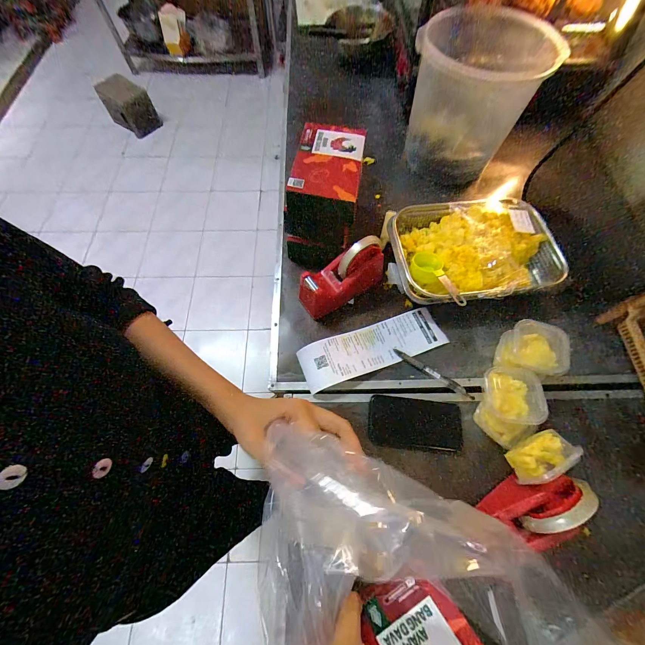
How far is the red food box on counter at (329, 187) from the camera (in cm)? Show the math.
Edge pixels: (333, 125), (310, 270)
True span parallel to the image plane: about 28.2 cm
Span in the image = sqrt((333 - 310)^2 + (270 - 125)^2) = 147 px
Focal length: about 290 px
Depth = focal length * true span / span in the image = 290 * 28.2 / 147 = 55.6 cm
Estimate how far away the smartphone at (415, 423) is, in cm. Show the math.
Edge pixels: (367, 419), (462, 430)
True span parallel to the image plane: about 15.5 cm
Span in the image = sqrt((462 - 367)^2 + (430 - 419)^2) = 96 px
Depth = focal length * true span / span in the image = 290 * 15.5 / 96 = 46.8 cm
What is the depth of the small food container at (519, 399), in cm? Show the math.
Edge pixels: (481, 401), (546, 402)
True span parallel to the image plane: about 9.7 cm
Span in the image = sqrt((546 - 481)^2 + (402 - 401)^2) = 65 px
Depth = focal length * true span / span in the image = 290 * 9.7 / 65 = 43.3 cm
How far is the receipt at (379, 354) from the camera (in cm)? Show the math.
Edge pixels: (302, 372), (435, 324)
True span parallel to the image plane: about 24.7 cm
Span in the image = sqrt((435 - 302)^2 + (372 - 324)^2) = 141 px
Depth = focal length * true span / span in the image = 290 * 24.7 / 141 = 50.8 cm
